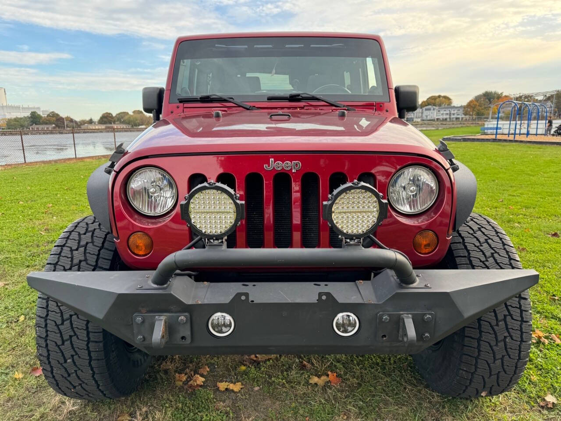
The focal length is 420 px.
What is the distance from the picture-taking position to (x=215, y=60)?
3.29 metres

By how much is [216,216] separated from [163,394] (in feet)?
4.75

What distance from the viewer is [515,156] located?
14.9 m

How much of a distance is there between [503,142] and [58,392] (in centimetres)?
2424

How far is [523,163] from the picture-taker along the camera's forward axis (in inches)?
502

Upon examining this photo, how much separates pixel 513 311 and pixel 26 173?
14.3 metres

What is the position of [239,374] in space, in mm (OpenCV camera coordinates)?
(-263, 1052, 2701)

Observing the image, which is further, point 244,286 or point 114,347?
point 114,347

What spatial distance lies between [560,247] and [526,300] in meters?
3.44

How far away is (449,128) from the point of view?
4628cm

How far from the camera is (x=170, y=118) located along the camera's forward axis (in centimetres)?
287

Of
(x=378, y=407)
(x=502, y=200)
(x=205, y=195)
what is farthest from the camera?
(x=502, y=200)

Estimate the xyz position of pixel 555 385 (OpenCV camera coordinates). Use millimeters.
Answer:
(1666, 1058, 2553)

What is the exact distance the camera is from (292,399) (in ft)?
8.09

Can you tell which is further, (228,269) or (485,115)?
(485,115)

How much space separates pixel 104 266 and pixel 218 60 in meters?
1.86

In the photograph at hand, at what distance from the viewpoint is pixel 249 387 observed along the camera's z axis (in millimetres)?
2578

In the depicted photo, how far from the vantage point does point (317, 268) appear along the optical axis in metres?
1.96

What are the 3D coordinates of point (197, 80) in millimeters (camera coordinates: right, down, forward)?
(-648, -1011, 3270)

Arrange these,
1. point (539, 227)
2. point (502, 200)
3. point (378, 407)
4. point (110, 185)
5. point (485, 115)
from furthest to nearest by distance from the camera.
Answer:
point (485, 115)
point (502, 200)
point (539, 227)
point (378, 407)
point (110, 185)

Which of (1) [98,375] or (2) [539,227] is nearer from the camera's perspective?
(1) [98,375]

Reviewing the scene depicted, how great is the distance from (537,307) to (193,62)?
3.43 m

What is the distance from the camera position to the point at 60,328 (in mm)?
2105
